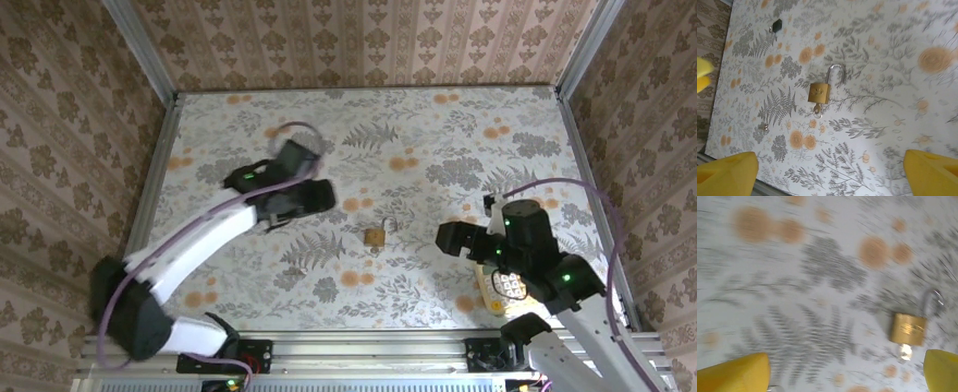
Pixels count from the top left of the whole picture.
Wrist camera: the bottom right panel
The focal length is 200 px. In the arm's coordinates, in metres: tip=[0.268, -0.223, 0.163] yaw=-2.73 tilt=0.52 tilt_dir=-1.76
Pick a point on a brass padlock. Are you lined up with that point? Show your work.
Brass padlock: pixel (909, 328)
Where the gripper would land: (807, 314)
Gap right in the picture ≈ 0.128 m
Gap up in the picture ≈ -0.023 m
Picture right, in the arm's axes = (cos(yaw), sin(yaw)) = (cos(-2.73), sin(-2.73)) = (-0.916, -0.400)
Picture up, in the arm's axes = (-sin(yaw), cos(yaw)) = (0.400, -0.916)
Move = gap right × picture right + gap up × picture up = 0.128 × (-0.916, -0.400) + (-0.023) × (0.400, -0.916) = (-0.126, -0.030) m
Target = tip + move = (0.268, -0.223) + (-0.126, -0.030) = (0.142, -0.253) m
Length of the move = √((-0.126)² + (-0.030)²) = 0.130 m
Lined up (within 0.02 m)? 0.130 ≥ 0.02, so no
